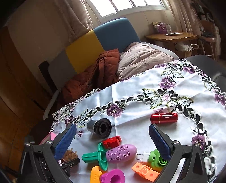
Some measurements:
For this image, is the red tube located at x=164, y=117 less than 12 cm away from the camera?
no

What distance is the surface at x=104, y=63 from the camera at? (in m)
approximately 0.582 m

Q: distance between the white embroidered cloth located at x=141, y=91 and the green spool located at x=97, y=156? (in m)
approximately 0.253 m

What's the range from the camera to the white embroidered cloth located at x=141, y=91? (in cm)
approximately 30.4 cm

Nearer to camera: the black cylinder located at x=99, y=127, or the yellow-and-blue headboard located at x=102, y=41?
the black cylinder

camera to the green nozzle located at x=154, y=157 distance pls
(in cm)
approximately 12.4 cm

